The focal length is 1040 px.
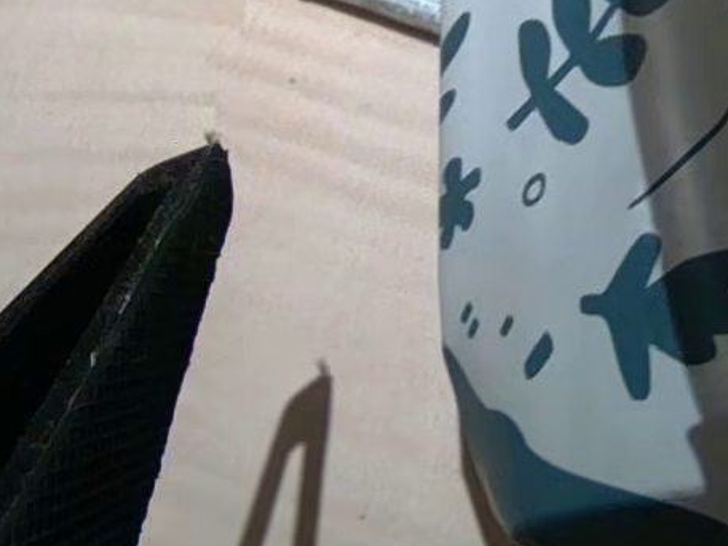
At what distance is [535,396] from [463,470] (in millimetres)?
91

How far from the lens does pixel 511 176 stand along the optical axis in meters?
0.13

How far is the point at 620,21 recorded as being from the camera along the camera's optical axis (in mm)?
119

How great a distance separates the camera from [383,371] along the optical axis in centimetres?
21.4

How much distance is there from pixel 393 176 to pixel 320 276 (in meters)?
0.03

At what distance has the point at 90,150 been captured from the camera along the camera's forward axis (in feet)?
0.77

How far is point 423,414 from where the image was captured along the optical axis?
21.0cm

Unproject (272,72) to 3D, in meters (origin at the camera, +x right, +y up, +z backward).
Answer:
(-0.020, 0.045, -0.236)

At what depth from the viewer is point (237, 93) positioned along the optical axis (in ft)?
0.77

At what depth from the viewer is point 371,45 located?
0.773ft

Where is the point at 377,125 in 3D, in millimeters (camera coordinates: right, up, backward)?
(3, 33, -230)

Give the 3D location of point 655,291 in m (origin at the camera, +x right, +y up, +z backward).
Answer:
(0.031, -0.002, -0.108)

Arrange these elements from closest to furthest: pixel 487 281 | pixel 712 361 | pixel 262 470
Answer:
pixel 712 361, pixel 487 281, pixel 262 470

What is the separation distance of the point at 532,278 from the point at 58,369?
5.5cm

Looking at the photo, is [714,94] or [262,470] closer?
[714,94]

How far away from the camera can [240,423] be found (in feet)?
0.70

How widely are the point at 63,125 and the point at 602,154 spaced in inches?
6.00

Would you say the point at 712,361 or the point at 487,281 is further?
the point at 487,281

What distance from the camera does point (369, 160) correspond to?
0.23 meters

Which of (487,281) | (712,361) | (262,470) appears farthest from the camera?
(262,470)

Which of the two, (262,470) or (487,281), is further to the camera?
(262,470)

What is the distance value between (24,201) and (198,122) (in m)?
0.04
